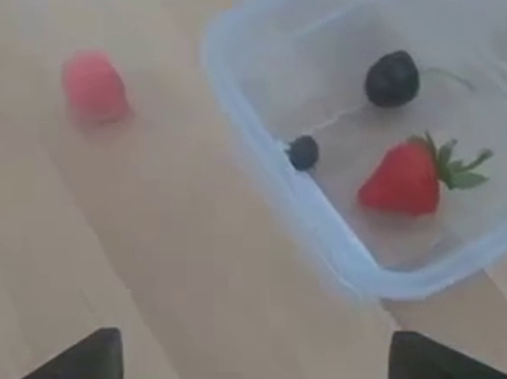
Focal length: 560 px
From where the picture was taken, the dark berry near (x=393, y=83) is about 26.6 cm away.
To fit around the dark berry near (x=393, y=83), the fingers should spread 2.5 cm.
